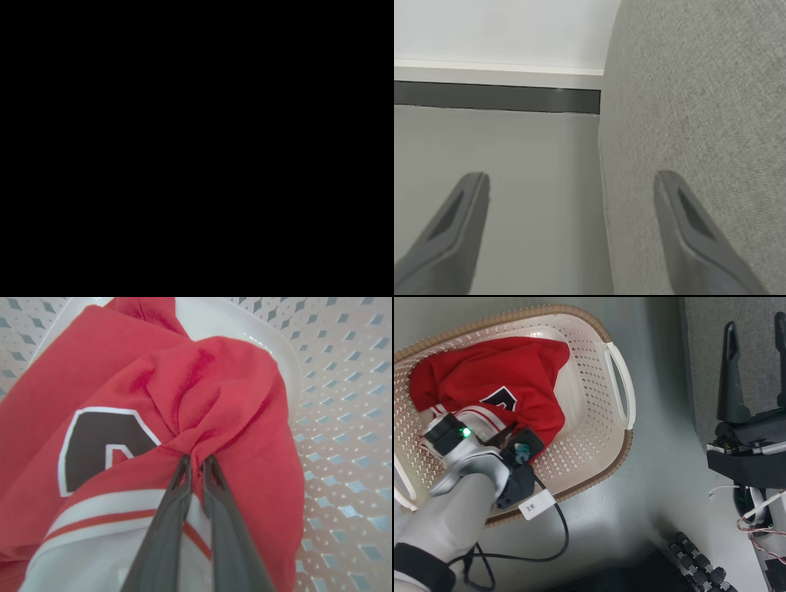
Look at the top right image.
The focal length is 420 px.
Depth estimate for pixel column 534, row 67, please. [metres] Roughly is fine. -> Close to 0.52 metres.
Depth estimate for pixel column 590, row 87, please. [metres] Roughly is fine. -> Close to 0.53 metres.
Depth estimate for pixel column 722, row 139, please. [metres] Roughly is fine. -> Close to 0.15 metres.
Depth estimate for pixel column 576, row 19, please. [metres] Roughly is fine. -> Close to 0.48 metres.
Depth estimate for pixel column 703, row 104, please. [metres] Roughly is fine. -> Close to 0.17 metres.
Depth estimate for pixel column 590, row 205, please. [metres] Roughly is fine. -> Close to 0.46 metres.
